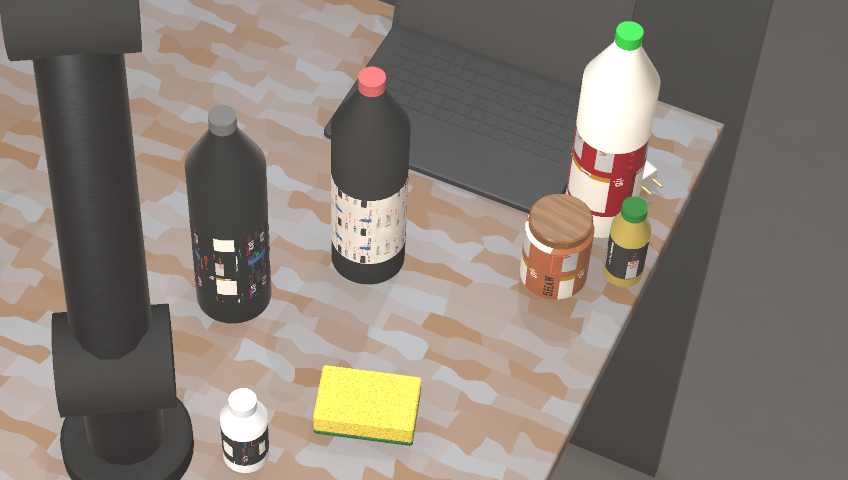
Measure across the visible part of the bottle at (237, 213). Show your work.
Real size ~ 8.5 cm
Endpoints: (189, 217), (267, 211)
Apparent size = sqrt((267 - 189)**2 + (217 - 211)**2) = 78 px
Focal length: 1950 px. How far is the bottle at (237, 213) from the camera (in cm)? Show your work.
Distance = focal length * real size / apparent size = 1950 * 8.5 / 78 = 212.5 cm
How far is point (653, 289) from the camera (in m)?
2.895
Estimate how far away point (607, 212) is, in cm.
232.2
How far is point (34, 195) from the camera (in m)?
2.369
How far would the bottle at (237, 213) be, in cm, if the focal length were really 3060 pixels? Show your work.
Distance = focal length * real size / apparent size = 3060 * 8.5 / 78 = 333.5 cm
